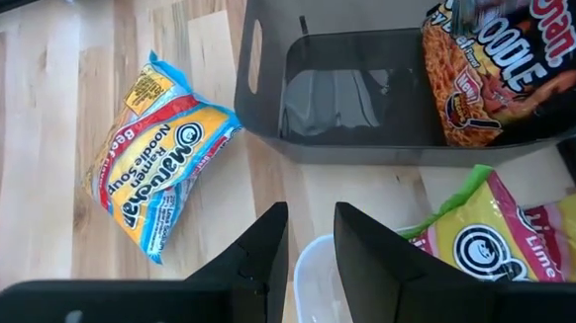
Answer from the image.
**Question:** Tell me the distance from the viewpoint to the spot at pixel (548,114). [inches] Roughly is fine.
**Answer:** 7 in.

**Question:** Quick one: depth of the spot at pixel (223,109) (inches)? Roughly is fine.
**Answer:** 10 in from the camera.

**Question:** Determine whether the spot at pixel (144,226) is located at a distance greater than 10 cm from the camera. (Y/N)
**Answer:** Y

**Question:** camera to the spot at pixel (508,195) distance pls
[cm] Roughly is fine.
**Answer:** I'd say 15 cm.

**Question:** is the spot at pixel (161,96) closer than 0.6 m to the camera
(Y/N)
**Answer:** Y

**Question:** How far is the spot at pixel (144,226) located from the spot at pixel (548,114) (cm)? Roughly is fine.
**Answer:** Roughly 26 cm in a straight line.

